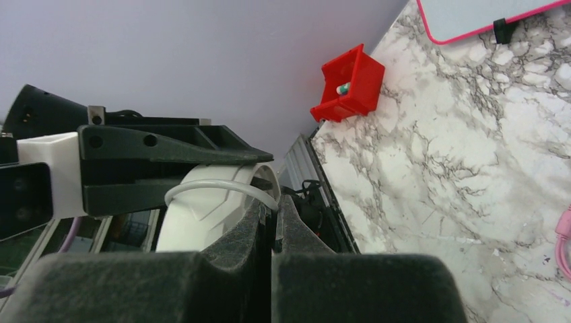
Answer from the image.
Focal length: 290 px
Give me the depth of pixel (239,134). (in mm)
806 mm
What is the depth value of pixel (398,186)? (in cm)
48.3 cm
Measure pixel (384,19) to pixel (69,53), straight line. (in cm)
69.8 cm
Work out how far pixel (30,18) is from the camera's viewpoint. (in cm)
55.8 cm
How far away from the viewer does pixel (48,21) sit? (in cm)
56.6 cm
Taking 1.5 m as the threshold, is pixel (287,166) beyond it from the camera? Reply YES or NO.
NO
